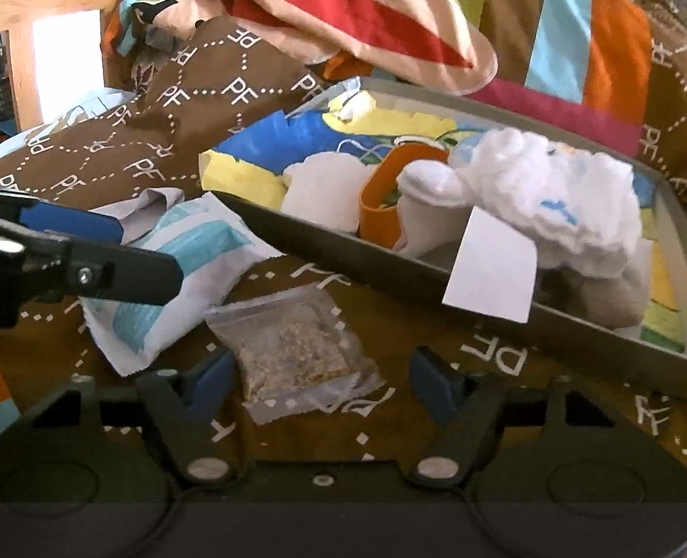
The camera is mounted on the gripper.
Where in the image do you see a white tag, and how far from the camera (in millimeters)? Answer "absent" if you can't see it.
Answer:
column 493, row 266, 142 millimeters
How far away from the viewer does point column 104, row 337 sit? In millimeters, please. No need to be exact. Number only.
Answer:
159
